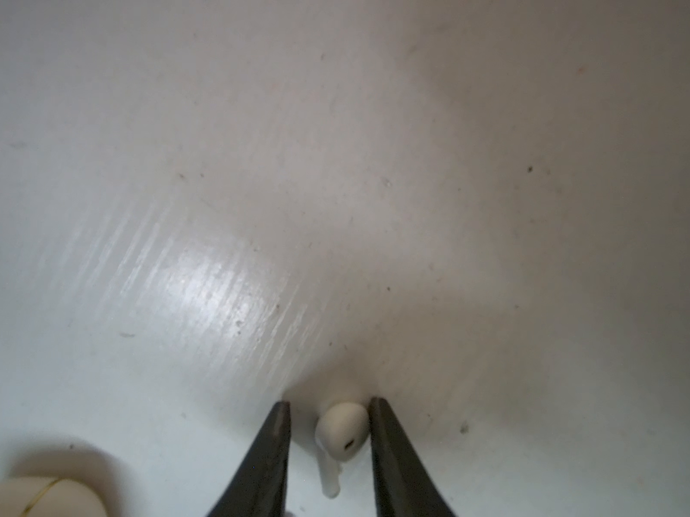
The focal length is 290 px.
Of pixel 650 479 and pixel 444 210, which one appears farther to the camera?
pixel 650 479

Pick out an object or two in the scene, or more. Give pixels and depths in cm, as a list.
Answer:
- cream earbud [343, 430]: 9.4 cm

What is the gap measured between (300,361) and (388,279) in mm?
38

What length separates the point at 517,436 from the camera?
106 mm

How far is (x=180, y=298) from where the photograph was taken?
0.09m

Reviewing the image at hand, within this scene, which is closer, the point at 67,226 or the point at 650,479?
the point at 67,226

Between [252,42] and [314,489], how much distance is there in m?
0.14

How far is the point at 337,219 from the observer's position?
3.32 inches

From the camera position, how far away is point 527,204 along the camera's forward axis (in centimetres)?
8.7

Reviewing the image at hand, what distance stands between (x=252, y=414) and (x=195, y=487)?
3.5 centimetres

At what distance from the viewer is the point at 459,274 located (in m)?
0.09

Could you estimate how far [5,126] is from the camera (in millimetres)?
72

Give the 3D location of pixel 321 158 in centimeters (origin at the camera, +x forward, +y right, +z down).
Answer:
(8.0, -0.7, -2.6)

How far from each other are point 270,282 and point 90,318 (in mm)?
56

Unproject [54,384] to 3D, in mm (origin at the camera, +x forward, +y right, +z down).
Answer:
(89, -92, 38)

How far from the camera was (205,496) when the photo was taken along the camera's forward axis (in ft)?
0.34

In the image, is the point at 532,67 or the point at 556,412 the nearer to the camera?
the point at 532,67

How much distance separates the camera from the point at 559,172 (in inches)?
3.37
